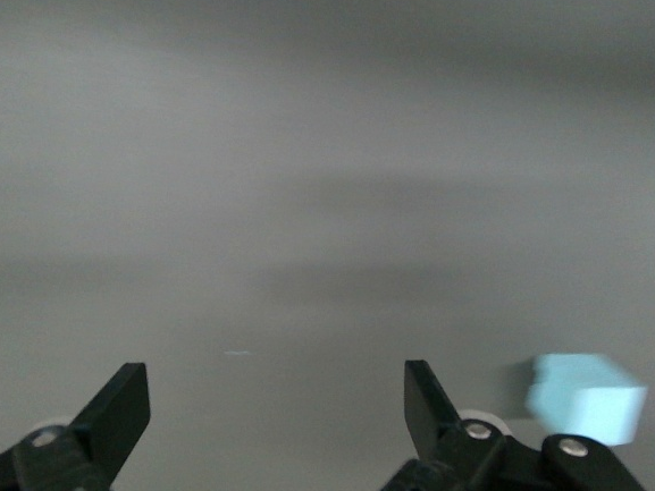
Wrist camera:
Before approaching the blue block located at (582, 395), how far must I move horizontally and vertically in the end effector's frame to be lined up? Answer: right 0.265m, down 0.116m
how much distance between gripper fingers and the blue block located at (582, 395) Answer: approximately 0.368m
